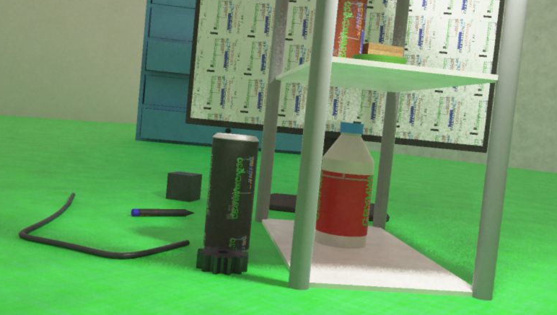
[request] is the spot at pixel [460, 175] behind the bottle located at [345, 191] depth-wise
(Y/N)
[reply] Y
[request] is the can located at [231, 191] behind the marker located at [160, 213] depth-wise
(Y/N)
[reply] N
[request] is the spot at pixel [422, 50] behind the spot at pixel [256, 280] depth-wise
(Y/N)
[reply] Y
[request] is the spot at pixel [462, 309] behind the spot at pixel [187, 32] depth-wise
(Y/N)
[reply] N
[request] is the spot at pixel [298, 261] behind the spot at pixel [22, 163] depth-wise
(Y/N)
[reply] N
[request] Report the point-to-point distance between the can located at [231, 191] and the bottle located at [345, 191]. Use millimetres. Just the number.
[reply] 154
